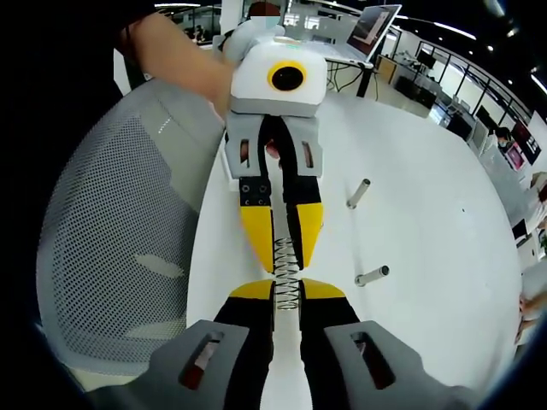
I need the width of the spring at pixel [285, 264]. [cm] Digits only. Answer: 1.6
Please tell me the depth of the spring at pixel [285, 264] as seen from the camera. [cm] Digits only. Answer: 12.2
